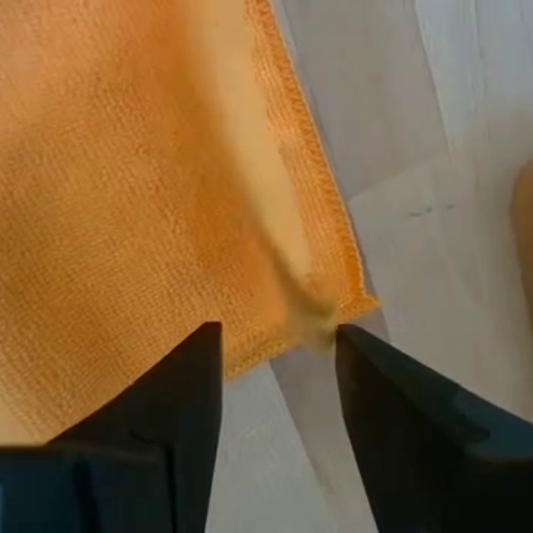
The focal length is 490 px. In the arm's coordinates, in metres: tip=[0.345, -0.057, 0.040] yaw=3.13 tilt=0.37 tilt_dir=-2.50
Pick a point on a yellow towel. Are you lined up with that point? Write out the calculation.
Yellow towel: pixel (46, 162)
Where the gripper would land: (233, 304)
Offset right in the picture ≈ -0.054 m
Offset up in the picture ≈ 0.043 m
Picture right, in the arm's axes = (cos(yaw), sin(yaw)) = (cos(3.13), sin(3.13)) = (-1.000, 0.012)
Picture up, in the arm's axes = (-sin(yaw), cos(yaw)) = (-0.012, -1.000)
Move = offset right × picture right + offset up × picture up = -0.054 × (-1.000, 0.012) + 0.043 × (-0.012, -1.000) = (0.053, -0.044) m
Target = tip + move = (0.345, -0.057) + (0.053, -0.044) = (0.398, -0.101) m
Distance to move = √(0.053² + (-0.044)²) = 0.069 m
Lined up (within 0.02 m)? 0.069 ≥ 0.02, so no
